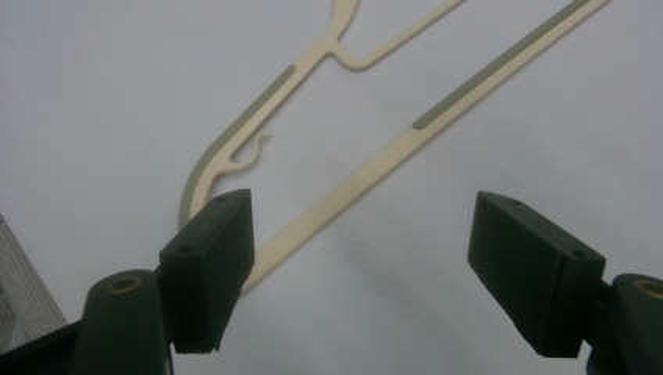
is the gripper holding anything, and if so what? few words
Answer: no, nothing held
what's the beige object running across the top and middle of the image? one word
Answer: hanger
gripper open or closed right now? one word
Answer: open
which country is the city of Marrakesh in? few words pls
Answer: Morocco, in North Africa
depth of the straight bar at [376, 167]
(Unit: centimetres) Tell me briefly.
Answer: Maybe 18.1 cm.
